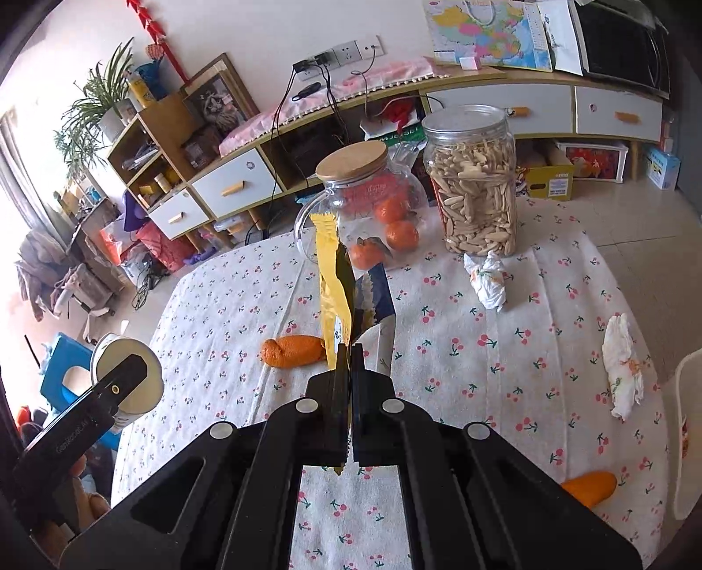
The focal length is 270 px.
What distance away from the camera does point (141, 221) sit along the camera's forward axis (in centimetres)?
117.2

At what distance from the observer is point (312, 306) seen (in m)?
0.329

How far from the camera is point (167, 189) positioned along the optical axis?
1.022 meters

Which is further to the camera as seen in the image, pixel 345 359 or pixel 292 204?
pixel 292 204

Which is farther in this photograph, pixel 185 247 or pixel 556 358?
pixel 185 247

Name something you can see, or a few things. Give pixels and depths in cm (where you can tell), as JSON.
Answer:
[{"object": "yellow snack wrapper", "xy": [334, 285]}, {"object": "wooden lid", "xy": [353, 161], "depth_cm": 26.6}]

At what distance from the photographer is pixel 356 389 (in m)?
0.089

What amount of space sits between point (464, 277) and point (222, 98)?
1.184 meters

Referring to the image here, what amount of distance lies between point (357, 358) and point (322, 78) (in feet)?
3.332

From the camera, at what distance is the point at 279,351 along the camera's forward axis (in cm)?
27.4

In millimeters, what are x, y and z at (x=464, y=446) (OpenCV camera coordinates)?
(31, 45, 61)

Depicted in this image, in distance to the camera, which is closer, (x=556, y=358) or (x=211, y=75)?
(x=556, y=358)

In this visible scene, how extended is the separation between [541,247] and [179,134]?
49.66 inches

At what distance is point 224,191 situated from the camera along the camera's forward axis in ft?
3.060

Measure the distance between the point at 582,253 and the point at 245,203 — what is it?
1051mm

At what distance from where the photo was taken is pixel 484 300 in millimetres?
233

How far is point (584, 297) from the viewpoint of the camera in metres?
0.199

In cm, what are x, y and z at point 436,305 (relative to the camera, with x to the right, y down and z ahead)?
(8.6, 2.1, 26.6)
